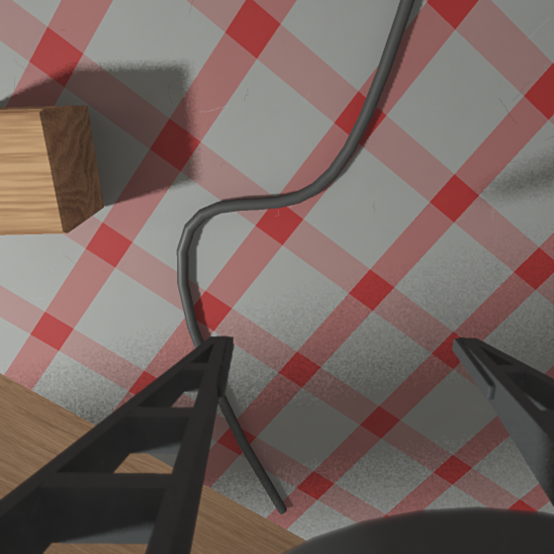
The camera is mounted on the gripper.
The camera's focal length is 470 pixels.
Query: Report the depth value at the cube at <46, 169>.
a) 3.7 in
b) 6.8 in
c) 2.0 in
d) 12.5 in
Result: b
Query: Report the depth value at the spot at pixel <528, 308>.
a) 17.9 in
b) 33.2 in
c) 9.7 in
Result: c
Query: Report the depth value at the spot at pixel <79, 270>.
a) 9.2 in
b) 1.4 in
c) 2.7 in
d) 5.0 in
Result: a
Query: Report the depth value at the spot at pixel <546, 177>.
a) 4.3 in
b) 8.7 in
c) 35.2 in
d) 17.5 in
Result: b
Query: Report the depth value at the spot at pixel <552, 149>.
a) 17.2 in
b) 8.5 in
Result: b
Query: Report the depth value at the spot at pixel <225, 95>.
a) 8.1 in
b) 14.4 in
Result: a
